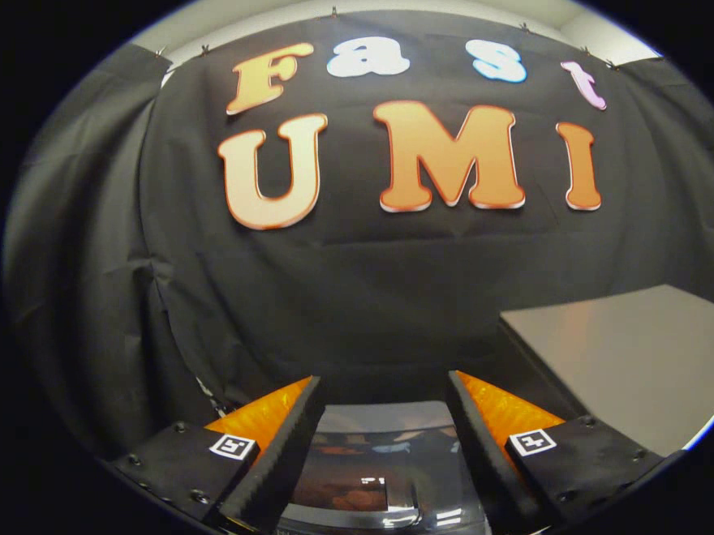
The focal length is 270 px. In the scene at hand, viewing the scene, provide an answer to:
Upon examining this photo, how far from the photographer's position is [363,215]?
0.609 m

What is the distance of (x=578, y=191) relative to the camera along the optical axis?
522 mm

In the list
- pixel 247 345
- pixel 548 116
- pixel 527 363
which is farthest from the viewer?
pixel 247 345

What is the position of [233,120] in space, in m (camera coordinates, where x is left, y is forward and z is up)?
(0.380, 0.606, 0.496)

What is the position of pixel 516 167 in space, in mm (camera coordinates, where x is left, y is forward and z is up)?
(-389, 534, 295)

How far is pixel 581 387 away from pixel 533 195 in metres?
0.596

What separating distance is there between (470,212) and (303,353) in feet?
2.068

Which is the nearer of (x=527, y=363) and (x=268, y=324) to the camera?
(x=527, y=363)

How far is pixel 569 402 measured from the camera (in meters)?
0.122

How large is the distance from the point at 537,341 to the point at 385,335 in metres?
0.491

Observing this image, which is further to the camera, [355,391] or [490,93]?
[355,391]

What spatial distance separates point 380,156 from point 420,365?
0.638 meters

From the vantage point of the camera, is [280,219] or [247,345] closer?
[280,219]

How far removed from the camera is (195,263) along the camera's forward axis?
2.385 ft

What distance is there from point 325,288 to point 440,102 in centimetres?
62.9

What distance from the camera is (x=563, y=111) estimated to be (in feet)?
1.560

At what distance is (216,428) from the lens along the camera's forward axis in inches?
3.08

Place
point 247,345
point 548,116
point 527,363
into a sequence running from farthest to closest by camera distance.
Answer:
point 247,345 → point 548,116 → point 527,363

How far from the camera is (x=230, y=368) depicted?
79.7cm

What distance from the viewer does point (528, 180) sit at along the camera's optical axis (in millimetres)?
538

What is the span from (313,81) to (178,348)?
39.79 inches

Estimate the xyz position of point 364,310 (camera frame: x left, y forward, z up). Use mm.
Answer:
(-18, 663, -123)

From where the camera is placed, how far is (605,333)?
175 millimetres
